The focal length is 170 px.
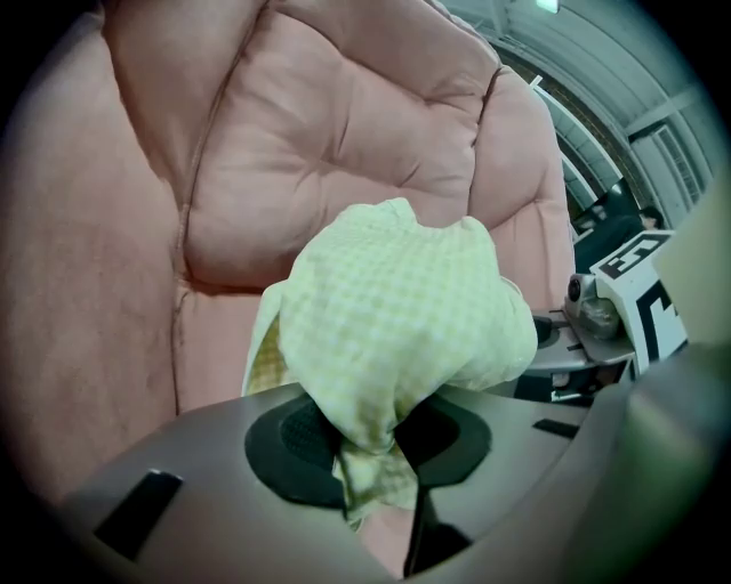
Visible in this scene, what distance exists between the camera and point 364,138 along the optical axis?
0.15 meters

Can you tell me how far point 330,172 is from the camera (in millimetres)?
154

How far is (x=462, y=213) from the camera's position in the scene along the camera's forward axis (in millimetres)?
224

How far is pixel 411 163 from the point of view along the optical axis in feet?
0.60

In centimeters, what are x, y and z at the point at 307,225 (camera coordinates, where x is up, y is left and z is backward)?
(6.0, 5.2, -14.4)

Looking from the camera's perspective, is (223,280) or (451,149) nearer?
(223,280)

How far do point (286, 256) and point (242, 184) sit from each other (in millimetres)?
68

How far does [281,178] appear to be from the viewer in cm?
11.9

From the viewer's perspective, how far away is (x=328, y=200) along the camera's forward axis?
0.15 m

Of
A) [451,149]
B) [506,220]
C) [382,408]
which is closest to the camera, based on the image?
[382,408]

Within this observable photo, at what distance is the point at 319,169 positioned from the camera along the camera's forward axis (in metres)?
0.14

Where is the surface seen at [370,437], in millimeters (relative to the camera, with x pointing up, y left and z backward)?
(-70, -2, -69)

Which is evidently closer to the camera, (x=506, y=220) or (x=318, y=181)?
(x=318, y=181)

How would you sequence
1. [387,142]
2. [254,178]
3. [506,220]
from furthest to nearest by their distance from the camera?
1. [506,220]
2. [387,142]
3. [254,178]

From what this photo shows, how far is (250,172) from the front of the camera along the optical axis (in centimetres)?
10.2

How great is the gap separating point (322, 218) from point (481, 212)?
0.24 m

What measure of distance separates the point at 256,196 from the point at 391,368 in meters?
0.15

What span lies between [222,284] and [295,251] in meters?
0.07

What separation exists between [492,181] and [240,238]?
335 millimetres

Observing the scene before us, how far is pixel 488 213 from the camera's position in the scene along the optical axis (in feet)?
0.74

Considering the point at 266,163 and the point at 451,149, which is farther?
the point at 451,149

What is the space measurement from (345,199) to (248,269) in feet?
0.38

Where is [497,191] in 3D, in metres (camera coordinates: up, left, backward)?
(0.158, -0.204, -0.207)
